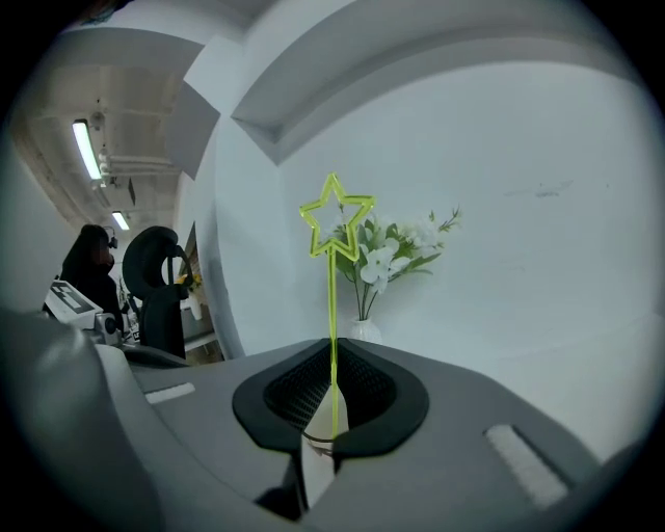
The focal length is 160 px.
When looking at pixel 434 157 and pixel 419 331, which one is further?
pixel 419 331

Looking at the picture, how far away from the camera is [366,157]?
28.2 cm

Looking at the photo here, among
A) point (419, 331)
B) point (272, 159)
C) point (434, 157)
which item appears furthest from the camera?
point (272, 159)

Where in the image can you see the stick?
[333,301]

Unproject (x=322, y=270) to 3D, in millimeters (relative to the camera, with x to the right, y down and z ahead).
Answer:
(-29, 19, 387)

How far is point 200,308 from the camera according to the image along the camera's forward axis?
92.6 centimetres

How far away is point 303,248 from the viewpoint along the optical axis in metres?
0.414

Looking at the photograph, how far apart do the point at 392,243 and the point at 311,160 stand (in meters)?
0.338

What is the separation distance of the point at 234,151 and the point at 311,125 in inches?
8.79

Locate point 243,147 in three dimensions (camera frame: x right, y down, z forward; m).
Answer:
(-0.262, -0.336, 0.356)

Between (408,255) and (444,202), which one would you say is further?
(444,202)

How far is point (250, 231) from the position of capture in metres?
0.361

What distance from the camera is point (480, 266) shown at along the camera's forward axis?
196mm

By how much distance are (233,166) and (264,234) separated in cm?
20.2

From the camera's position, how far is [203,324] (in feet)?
2.623

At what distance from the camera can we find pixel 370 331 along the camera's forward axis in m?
0.255

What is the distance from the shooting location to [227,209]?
317mm

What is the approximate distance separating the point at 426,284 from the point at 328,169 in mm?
322
